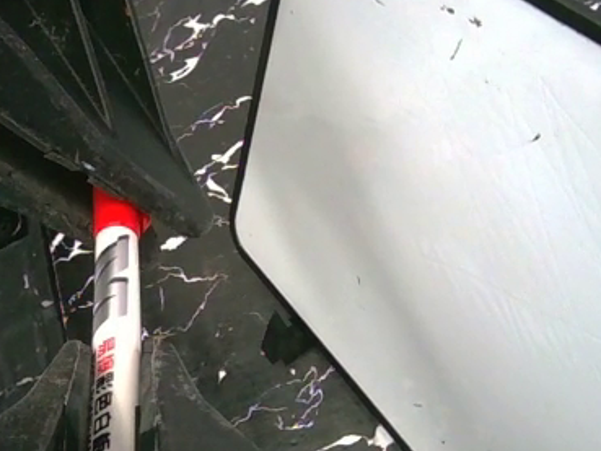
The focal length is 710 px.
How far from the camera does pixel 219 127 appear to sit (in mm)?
490

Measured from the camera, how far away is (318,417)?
38.9cm

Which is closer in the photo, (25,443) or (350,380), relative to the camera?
(25,443)

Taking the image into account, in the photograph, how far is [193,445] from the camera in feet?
0.28

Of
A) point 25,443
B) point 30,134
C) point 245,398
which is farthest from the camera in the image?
point 245,398

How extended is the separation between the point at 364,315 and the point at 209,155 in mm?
191

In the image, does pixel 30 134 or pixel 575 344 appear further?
pixel 575 344

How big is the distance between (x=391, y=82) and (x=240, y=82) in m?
0.23

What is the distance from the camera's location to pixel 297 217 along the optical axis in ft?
1.18

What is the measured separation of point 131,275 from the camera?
0.495 feet

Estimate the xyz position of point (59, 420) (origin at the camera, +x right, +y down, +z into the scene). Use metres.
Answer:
(-0.033, 0.027, 0.091)

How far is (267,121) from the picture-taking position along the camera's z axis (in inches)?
14.04

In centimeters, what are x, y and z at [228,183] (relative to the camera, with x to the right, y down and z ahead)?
(-4.8, -2.8, 46.8)

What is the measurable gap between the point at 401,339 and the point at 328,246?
5.6 cm

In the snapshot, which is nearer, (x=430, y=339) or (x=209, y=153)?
(x=430, y=339)

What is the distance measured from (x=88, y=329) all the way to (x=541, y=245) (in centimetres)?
29.8

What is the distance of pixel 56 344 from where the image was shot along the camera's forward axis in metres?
0.45

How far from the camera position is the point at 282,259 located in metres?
0.38

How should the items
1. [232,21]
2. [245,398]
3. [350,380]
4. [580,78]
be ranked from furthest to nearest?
[232,21] → [245,398] → [350,380] → [580,78]

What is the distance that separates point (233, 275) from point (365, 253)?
13.3 centimetres

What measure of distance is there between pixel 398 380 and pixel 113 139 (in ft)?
0.71

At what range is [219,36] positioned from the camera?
1.721 ft

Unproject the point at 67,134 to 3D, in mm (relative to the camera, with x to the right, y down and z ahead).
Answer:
(-50, -20, 149)
